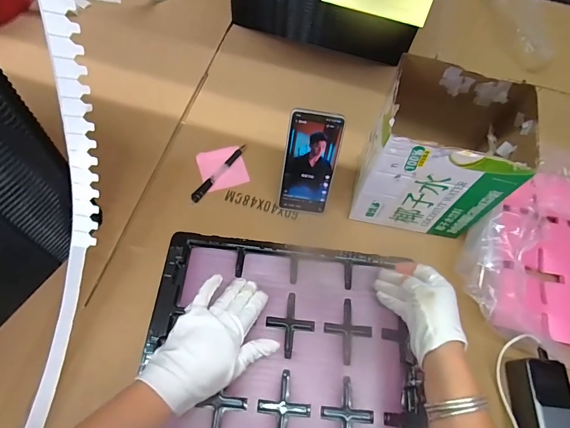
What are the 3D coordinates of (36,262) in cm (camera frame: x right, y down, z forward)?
(-37.2, 7.3, 55.6)

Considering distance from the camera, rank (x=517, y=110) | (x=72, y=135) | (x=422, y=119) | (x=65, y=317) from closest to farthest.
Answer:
(x=72, y=135) → (x=65, y=317) → (x=517, y=110) → (x=422, y=119)

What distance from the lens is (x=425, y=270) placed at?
489 millimetres

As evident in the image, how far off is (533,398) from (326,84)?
0.627m

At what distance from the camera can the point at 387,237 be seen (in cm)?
59.7

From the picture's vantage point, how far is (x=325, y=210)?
617 millimetres

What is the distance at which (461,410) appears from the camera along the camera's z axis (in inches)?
14.73

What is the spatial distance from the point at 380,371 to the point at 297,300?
147mm

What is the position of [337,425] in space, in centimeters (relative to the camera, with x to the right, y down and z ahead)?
(6.6, 26.6, 46.7)

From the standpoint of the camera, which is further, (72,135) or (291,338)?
(291,338)

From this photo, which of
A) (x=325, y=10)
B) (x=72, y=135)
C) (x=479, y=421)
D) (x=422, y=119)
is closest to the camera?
(x=479, y=421)

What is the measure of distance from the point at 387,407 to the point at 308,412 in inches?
4.13

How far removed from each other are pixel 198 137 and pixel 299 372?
42.7cm

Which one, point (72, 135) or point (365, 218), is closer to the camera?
point (72, 135)

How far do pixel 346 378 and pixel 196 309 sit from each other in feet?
0.728

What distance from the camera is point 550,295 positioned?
1.918 ft

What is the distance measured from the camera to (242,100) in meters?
0.734

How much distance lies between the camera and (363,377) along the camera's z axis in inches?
19.60

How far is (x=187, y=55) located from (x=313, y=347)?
1.951ft

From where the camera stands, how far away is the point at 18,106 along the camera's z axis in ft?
1.191

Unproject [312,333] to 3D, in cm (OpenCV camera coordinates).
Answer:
(3.9, 16.8, 52.1)

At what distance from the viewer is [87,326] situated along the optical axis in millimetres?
510
